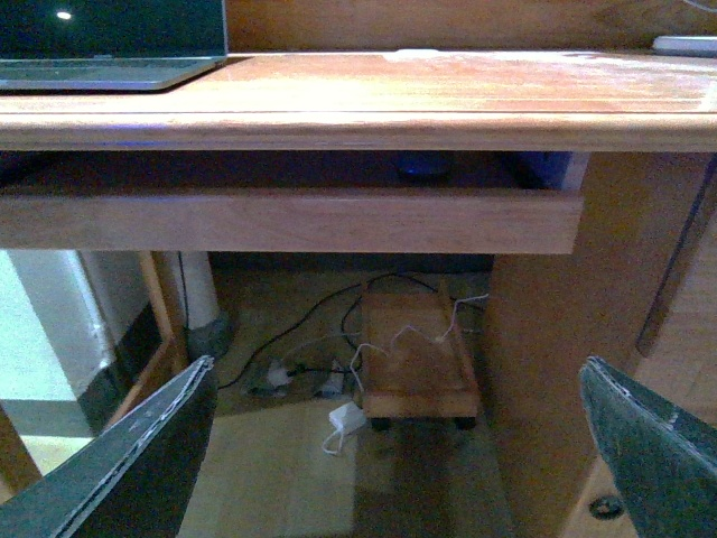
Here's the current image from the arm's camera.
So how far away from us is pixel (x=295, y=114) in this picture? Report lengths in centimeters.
About 32.0 cm
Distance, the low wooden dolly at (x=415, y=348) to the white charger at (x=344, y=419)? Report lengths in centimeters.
About 22.4 cm
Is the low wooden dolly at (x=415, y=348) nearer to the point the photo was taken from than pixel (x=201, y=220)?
Nope
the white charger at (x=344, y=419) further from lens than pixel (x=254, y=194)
Yep
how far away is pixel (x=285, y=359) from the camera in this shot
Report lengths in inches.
About 43.8 in
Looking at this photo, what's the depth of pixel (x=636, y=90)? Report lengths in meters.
About 0.399 m
